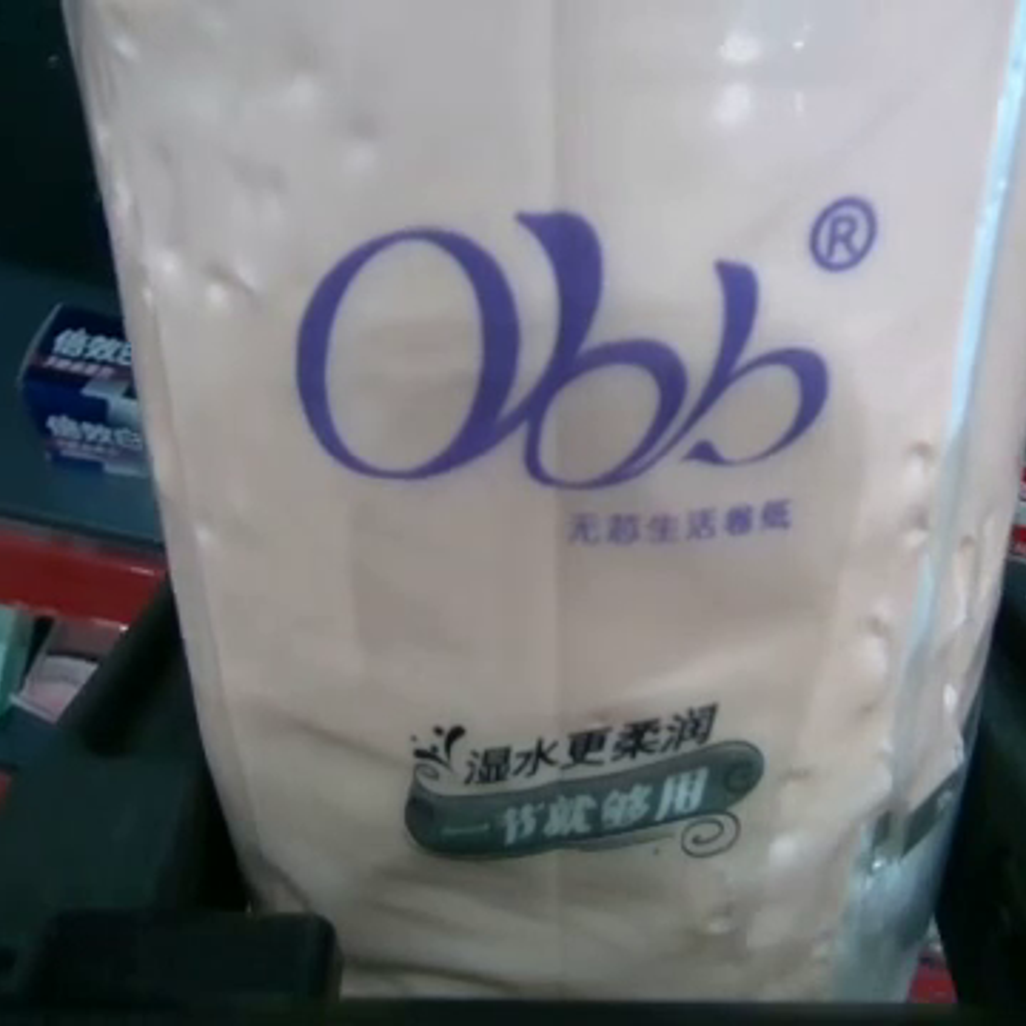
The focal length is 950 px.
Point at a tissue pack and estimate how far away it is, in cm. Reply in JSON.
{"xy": [554, 428], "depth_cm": 6.0}
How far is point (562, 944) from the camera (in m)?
0.080
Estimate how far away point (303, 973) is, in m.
0.065
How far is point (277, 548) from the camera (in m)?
0.068
